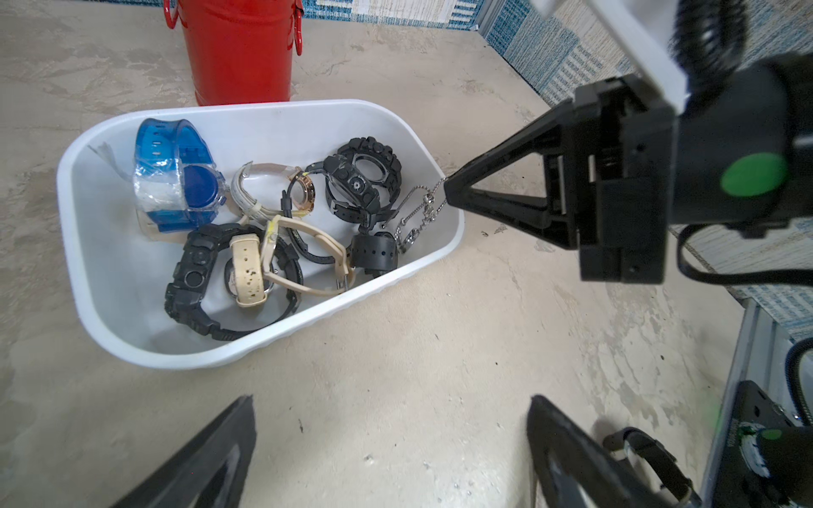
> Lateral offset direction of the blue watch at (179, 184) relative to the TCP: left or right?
left
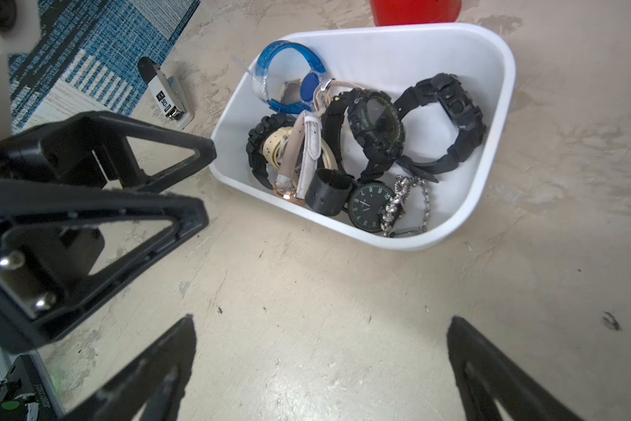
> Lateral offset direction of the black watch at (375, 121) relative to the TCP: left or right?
right
